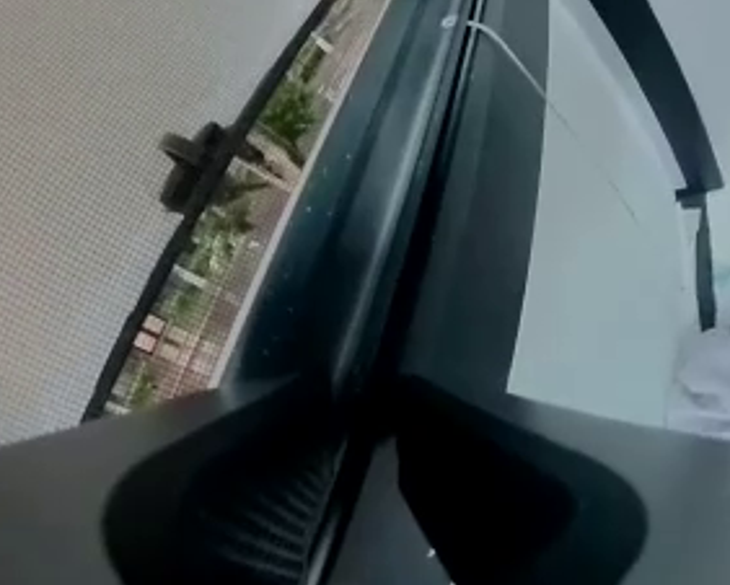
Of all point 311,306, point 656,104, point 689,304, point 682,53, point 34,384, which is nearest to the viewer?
point 311,306

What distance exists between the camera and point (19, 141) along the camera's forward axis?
0.914ft

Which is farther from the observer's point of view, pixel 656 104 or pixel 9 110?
pixel 656 104

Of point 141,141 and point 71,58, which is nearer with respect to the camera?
point 71,58

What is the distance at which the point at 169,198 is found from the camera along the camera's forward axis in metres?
0.406

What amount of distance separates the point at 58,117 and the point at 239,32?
0.874ft

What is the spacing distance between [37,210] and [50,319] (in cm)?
10.8

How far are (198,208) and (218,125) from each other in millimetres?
113

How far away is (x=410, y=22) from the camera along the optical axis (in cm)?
12.8

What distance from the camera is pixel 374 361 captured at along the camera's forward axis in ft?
0.396

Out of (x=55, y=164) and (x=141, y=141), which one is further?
(x=141, y=141)

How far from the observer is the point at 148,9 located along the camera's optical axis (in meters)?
0.335

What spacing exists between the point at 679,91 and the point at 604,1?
252 millimetres

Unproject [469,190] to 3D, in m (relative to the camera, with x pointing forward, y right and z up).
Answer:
(0.138, 0.039, 0.037)

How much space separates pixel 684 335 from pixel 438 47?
0.836 m

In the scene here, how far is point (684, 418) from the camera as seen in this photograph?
554 millimetres

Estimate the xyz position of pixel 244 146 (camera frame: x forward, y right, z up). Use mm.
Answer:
(470, -159, 185)

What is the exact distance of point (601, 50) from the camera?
48.1 centimetres

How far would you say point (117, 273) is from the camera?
1.265 feet

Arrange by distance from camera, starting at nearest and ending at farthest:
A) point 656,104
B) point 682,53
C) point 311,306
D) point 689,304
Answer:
point 311,306 → point 682,53 → point 656,104 → point 689,304

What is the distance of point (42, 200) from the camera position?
311 millimetres

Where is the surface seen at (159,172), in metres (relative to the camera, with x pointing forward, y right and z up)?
(0.402, -0.238, 0.128)

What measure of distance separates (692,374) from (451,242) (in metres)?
0.744
